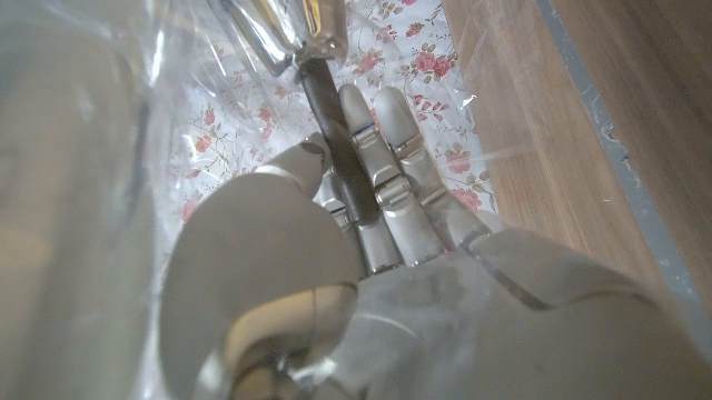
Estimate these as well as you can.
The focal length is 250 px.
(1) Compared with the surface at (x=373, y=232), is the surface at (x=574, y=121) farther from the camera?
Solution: Yes
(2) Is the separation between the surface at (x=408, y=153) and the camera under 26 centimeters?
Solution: Yes
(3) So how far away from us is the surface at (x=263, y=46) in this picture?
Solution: Approximately 11.8 centimeters
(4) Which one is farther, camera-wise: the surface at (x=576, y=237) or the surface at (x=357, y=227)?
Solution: The surface at (x=576, y=237)
